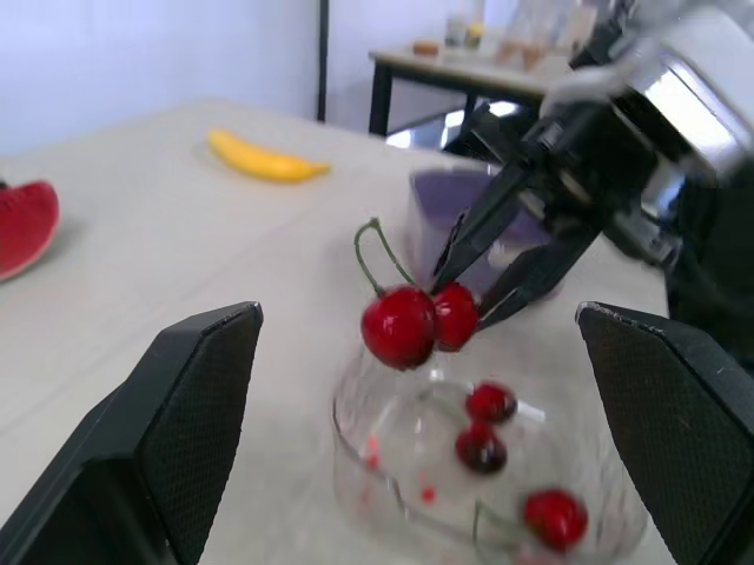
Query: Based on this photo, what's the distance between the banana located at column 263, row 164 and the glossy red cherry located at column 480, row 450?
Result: 0.446 metres
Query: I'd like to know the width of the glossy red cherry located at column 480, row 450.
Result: 0.031 metres
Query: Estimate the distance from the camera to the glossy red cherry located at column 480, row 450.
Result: 0.279 metres
